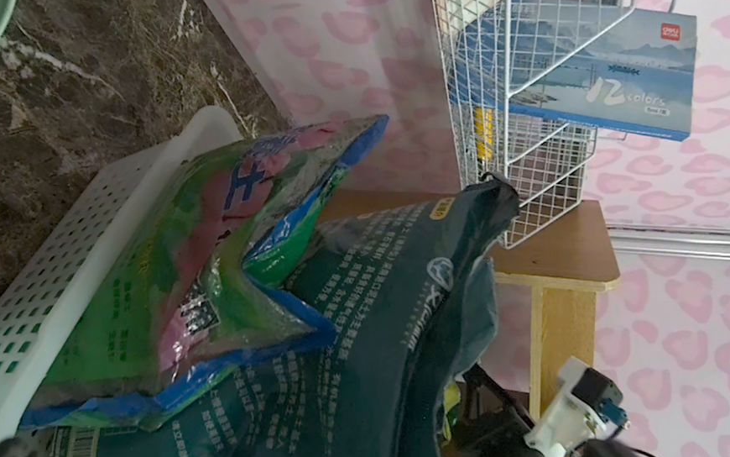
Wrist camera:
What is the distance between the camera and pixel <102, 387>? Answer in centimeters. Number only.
27
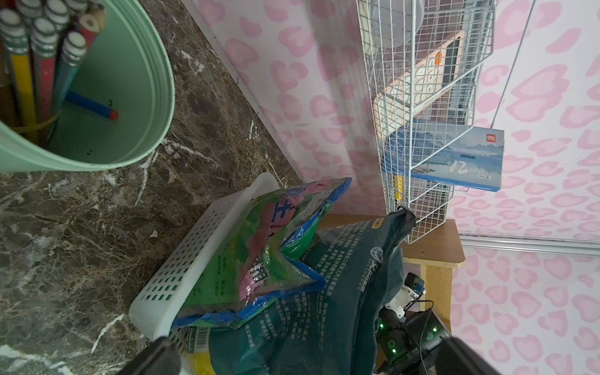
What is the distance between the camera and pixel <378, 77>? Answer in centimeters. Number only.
33
